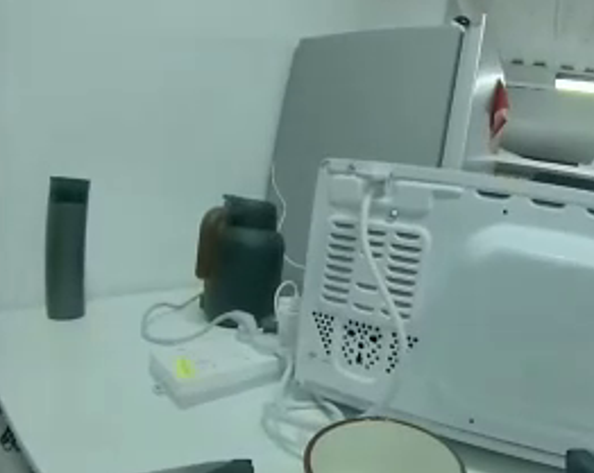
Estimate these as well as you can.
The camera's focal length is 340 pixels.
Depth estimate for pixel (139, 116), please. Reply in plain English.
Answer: I'd estimate 730 millimetres.
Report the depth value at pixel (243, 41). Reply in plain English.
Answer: Somewhere near 886 millimetres.
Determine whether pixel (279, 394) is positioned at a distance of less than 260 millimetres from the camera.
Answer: No.
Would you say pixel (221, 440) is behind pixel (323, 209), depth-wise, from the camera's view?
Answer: No.
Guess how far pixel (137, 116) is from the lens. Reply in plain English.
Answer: Around 726 millimetres.
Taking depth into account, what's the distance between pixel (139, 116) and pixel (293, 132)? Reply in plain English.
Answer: About 411 millimetres.
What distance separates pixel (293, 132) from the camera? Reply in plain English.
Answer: I'd say 989 millimetres.
